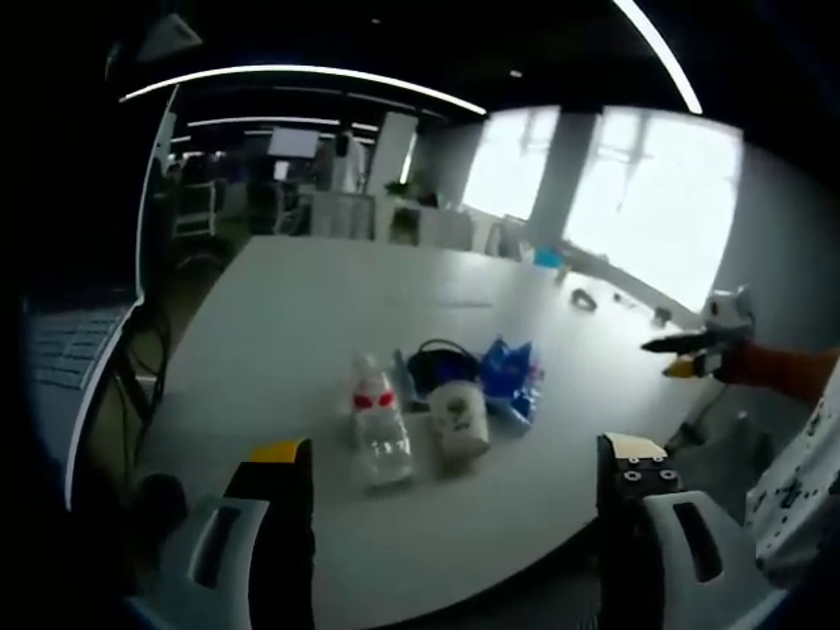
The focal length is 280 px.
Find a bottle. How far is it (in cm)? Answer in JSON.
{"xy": [383, 442], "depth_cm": 26.9}
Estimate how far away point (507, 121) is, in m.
3.427
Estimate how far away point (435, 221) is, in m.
1.760
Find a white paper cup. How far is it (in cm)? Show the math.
Position in the image: (456, 403)
Edge pixels: (433, 425), (486, 415)
Size in pixels = √((486 - 433)² + (425 - 415)²) = 54 px
Physical size ≈ 6.3 cm
Distance from the camera = focal length · physical size / size in pixels = 280 · 6.3 / 54 = 32.7 cm
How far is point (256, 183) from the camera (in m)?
1.995
